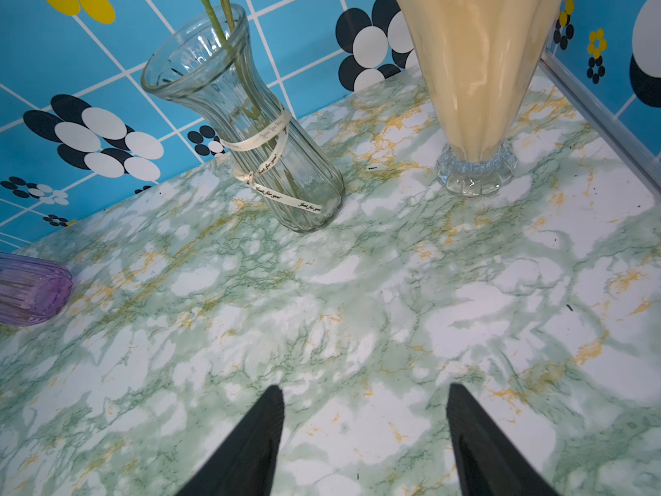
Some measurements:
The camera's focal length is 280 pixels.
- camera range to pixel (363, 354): 28.2 cm.
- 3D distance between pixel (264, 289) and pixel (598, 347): 34.2 cm.
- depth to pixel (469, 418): 7.4 cm.
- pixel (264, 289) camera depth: 36.4 cm.
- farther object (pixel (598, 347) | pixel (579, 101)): Pixel (579, 101).
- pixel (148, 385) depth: 37.0 cm.
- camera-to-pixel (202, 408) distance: 32.7 cm.
